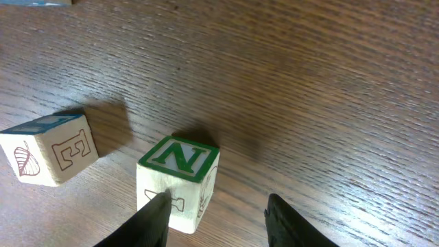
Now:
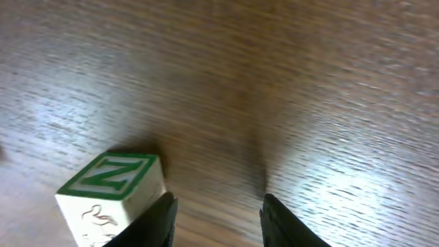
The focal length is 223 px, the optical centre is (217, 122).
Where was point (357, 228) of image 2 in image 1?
out of view
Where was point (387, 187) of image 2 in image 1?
out of view
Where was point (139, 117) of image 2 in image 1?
[299, 119]
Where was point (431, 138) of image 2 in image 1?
out of view
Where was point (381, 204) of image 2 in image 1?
out of view
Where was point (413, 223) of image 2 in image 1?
out of view
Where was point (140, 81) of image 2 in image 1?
[313, 85]
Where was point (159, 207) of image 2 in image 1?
on the gripper
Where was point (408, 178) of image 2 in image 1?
out of view
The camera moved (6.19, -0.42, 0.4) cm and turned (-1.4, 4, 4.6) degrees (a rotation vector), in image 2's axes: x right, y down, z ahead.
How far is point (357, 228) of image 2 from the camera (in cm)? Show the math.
In image 1: out of view, so can't triangulate
Depth ≈ 9.7 cm
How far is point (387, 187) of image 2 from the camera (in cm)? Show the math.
In image 1: out of view, so can't triangulate
Depth ≈ 8.7 cm
